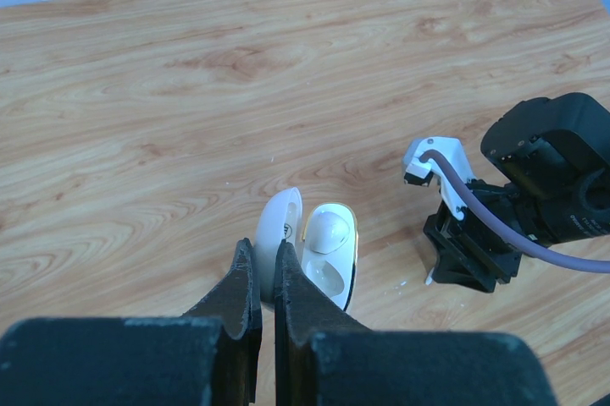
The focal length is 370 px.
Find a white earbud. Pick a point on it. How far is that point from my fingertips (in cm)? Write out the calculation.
Where the fingertips would meet: pixel (269, 249), depth ≈ 14.9 cm
White earbud: pixel (329, 230), depth ≈ 15.3 cm
Ahead = object depth − fingertip depth = 15.3 − 14.9 = 0.4 cm
Right of the fingertips ≈ 2.5 cm
Down from the fingertips ≈ -0.7 cm
Straight-line distance = √(ahead² + right² + down²) = √(0.4² + 2.5² + (-0.7)²) = 2.6 cm
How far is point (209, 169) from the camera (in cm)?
44.3
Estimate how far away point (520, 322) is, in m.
0.451
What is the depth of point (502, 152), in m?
0.263
